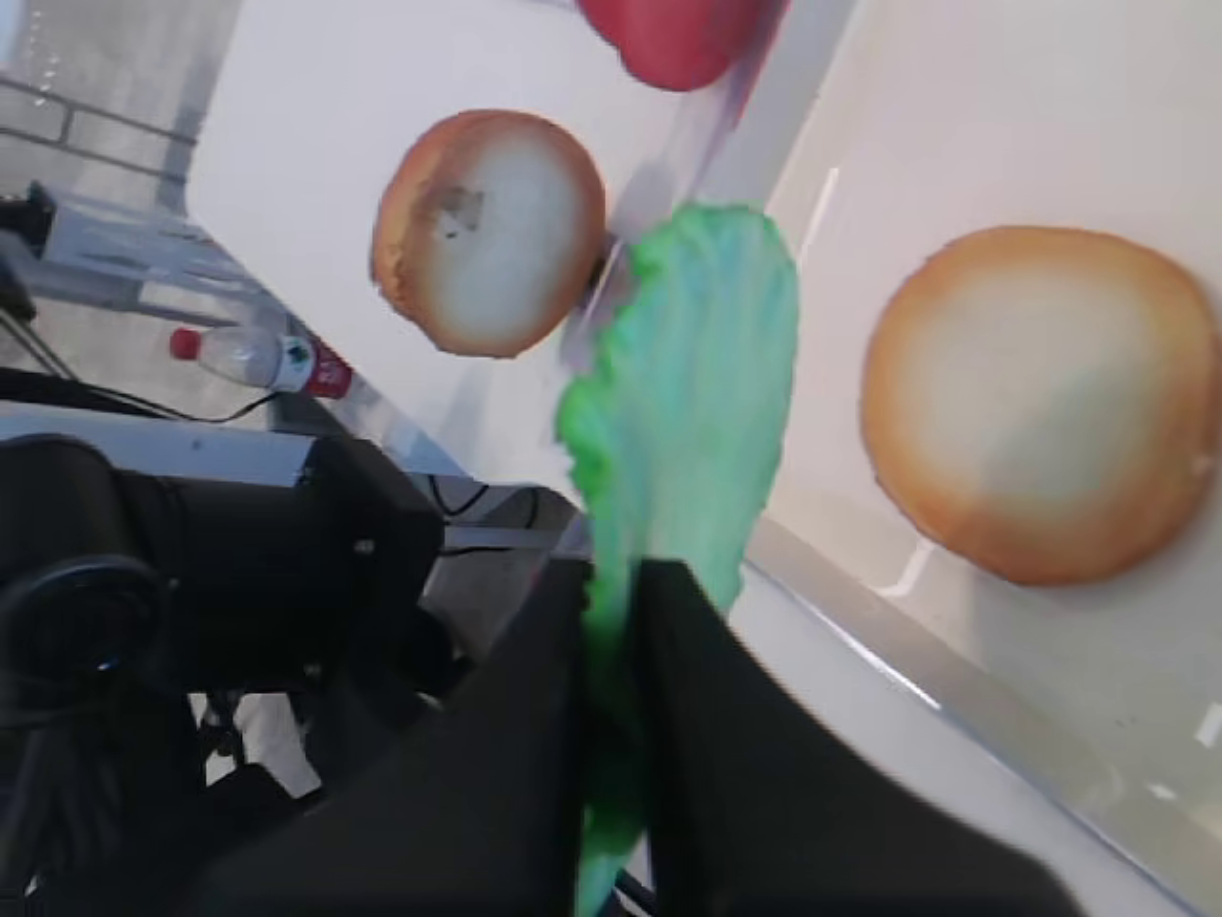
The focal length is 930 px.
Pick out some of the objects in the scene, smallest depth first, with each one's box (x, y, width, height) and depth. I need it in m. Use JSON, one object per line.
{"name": "bread bun", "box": [861, 227, 359, 358], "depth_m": 0.259}
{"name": "white plastic tray", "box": [752, 0, 470, 913], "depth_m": 0.303}
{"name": "red tomato", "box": [579, 0, 194, 92], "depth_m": 0.318}
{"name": "bread bun", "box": [370, 111, 235, 246], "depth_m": 0.341}
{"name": "white plastic tray", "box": [187, 0, 571, 491], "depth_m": 0.558}
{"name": "plastic bottle", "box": [170, 327, 183, 72], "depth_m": 1.044}

